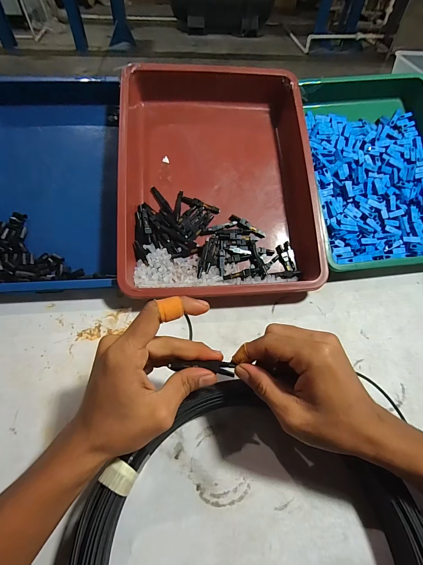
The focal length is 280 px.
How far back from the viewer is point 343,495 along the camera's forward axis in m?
0.258

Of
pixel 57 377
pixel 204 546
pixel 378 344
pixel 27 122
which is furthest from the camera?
pixel 27 122

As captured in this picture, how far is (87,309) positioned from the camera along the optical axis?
0.361 m

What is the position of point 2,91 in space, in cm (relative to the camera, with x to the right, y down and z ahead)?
(-32.3, -29.4, 43.3)

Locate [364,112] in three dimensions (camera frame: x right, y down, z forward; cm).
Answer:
(26.0, -28.9, 47.8)

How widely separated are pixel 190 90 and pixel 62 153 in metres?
0.690

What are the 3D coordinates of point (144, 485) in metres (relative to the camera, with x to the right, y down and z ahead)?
(-0.061, 0.184, 0.255)

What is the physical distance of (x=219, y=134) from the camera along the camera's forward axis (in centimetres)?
44.7

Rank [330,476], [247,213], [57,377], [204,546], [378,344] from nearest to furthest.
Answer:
[204,546]
[330,476]
[57,377]
[378,344]
[247,213]

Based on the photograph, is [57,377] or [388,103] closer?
[57,377]

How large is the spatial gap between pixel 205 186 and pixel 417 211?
1.069 ft

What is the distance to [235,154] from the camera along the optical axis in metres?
0.445

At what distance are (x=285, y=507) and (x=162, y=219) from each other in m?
0.355

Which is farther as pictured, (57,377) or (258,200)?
(258,200)

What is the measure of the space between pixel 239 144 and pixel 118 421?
418 millimetres

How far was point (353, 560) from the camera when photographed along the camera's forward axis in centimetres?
23.0

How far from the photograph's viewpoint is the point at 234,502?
25.2 cm

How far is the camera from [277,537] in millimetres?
238

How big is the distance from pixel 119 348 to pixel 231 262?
23.3cm

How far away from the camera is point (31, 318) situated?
1.146 feet

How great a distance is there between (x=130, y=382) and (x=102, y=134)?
40.7 cm

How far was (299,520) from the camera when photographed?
0.245 meters

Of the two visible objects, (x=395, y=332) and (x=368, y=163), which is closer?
(x=395, y=332)
